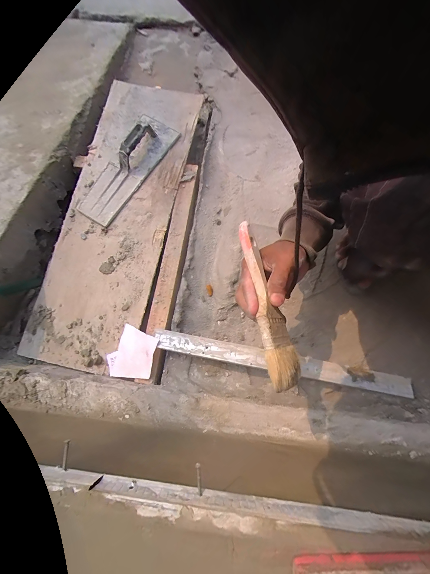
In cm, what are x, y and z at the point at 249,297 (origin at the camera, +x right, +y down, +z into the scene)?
(4.0, 1.2, 26.5)

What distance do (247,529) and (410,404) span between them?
40.7 cm

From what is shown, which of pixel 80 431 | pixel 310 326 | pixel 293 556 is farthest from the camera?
pixel 310 326

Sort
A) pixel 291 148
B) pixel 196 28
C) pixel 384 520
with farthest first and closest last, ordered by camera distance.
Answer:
1. pixel 196 28
2. pixel 291 148
3. pixel 384 520

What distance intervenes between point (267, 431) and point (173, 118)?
719 millimetres

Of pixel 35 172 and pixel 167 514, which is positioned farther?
pixel 35 172

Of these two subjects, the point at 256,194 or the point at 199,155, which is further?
the point at 199,155

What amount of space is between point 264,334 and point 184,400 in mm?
225

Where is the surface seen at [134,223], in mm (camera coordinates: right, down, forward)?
(-184, -144, 529)

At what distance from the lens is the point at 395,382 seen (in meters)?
0.415

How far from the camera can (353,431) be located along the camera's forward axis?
36.9 centimetres

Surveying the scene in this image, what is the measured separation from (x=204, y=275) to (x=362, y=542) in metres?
0.413

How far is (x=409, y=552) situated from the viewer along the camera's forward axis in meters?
0.171

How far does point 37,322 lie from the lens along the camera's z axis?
1.624 ft

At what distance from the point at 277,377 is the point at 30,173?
2.128 feet

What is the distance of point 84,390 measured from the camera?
39.5 centimetres

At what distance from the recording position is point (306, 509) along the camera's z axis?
19.6cm

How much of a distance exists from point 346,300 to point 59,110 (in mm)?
848

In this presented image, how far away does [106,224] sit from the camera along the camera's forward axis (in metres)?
0.528

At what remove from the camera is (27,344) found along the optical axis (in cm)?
48.5

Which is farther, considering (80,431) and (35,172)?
(35,172)

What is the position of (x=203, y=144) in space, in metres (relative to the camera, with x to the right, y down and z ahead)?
(-0.031, -0.397, 0.648)

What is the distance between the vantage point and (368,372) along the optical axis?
42.0 cm
